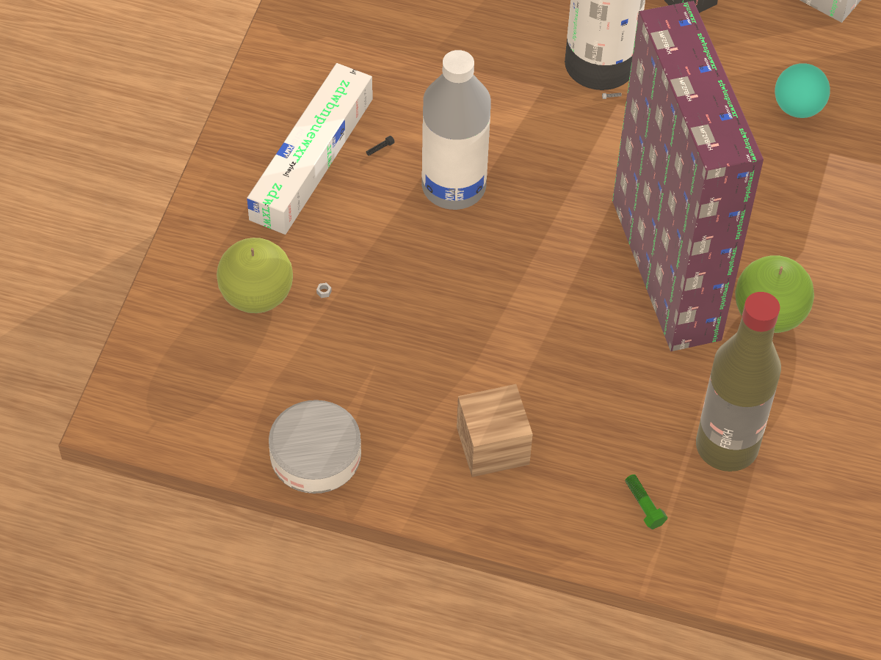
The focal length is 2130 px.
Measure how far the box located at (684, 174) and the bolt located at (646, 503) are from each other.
0.31 m
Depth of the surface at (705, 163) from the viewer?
1.83 m
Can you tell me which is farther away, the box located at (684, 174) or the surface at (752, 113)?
The surface at (752, 113)
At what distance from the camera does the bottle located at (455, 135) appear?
2.06 m
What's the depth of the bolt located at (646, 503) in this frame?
1.95 m
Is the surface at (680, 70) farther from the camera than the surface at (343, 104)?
No
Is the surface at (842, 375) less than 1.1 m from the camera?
No
